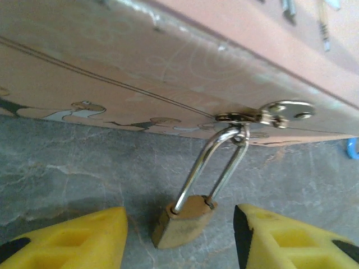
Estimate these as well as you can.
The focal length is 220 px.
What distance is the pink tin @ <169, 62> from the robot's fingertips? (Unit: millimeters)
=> 70 mm
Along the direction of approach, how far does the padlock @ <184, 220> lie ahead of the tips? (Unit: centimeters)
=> 0.6 cm
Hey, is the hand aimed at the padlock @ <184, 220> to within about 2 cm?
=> Yes
